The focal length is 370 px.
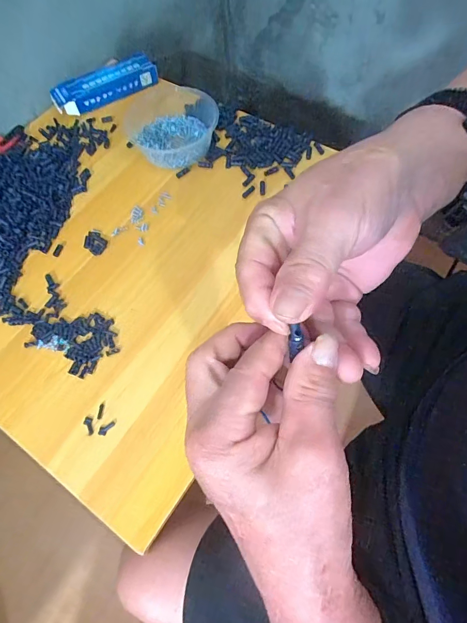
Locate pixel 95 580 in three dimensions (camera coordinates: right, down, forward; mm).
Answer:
(-288, 563, 783)

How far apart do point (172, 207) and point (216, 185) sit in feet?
0.25

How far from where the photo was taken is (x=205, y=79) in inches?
38.40

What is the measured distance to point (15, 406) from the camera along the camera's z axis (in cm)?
44.5

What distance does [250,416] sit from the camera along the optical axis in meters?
0.17

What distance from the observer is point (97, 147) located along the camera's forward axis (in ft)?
2.01

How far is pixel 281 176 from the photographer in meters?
0.57

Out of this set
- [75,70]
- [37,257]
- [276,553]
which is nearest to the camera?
[276,553]

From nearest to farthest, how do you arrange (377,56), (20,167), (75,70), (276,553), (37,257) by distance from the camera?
(276,553) → (37,257) → (20,167) → (75,70) → (377,56)

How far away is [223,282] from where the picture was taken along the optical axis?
19.33 inches

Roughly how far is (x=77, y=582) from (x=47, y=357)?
633mm

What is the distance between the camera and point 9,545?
2.750 ft

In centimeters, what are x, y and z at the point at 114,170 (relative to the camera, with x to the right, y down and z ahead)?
(-18.7, -22.2, 59.1)

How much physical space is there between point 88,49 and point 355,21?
20.04 inches

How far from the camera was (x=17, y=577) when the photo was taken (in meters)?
0.82

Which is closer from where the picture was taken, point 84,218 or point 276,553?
point 276,553

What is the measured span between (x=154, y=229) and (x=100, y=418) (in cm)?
26.8

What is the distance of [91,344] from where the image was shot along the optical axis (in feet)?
1.54

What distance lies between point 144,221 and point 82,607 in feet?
2.51

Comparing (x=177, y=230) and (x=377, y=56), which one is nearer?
(x=177, y=230)

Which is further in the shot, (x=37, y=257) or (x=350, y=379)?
(x=37, y=257)

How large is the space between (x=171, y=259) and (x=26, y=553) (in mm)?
782

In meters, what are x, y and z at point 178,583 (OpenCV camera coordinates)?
(-0.055, 0.274, 0.378)
